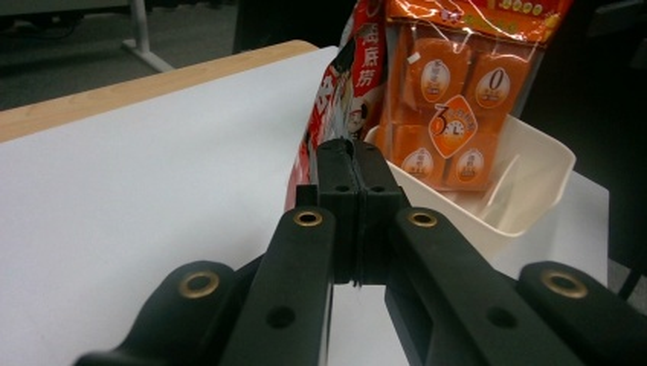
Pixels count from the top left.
The distance between the lens and the white bin near (545, 163) is 346 mm.
Along the viewing axis, the spot at pixel (180, 212) lies beyond the spot at pixel (70, 334) by 82 mm.
The actual distance between the spot at pixel (70, 334) and the spot at pixel (519, 174) is close to 422 mm.
